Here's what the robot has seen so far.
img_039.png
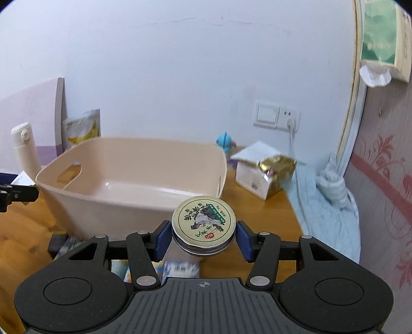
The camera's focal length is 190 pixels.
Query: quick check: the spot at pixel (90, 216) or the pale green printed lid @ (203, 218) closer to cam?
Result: The pale green printed lid @ (203, 218)
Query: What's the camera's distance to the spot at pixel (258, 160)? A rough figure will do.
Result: 43 cm
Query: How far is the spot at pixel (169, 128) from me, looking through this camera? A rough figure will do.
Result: 68 cm
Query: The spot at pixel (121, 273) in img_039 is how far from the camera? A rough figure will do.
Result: 22 cm
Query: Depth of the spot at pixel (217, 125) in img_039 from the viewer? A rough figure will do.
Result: 67 cm
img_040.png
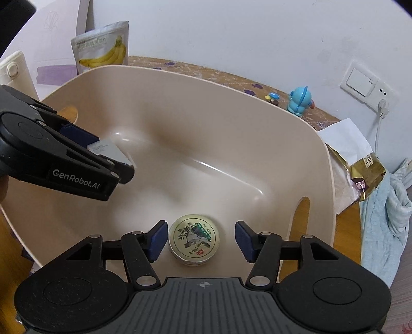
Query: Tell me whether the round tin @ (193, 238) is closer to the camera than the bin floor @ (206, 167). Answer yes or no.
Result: Yes
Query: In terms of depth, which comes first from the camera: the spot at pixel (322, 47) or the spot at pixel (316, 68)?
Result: The spot at pixel (322, 47)
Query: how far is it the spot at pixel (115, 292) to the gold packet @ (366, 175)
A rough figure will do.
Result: 32 cm
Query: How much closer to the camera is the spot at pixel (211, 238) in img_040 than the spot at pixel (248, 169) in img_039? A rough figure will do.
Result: 25 cm
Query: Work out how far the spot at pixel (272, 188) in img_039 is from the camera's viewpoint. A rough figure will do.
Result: 41 cm
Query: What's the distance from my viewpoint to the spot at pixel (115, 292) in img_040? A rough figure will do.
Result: 5 cm
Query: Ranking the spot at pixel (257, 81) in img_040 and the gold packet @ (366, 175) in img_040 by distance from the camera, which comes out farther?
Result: The spot at pixel (257, 81) in img_040
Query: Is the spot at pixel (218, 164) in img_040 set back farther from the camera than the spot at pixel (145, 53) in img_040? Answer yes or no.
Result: No
